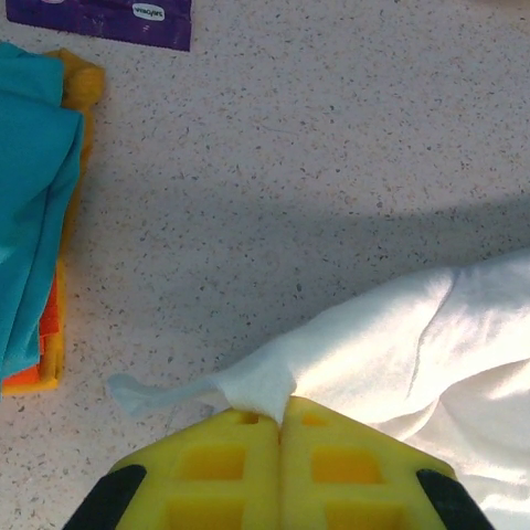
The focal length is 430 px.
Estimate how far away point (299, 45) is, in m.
0.34
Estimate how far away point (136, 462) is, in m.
0.07
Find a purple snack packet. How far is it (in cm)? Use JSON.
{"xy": [159, 24], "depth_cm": 31.8}
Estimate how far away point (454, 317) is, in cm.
22.1
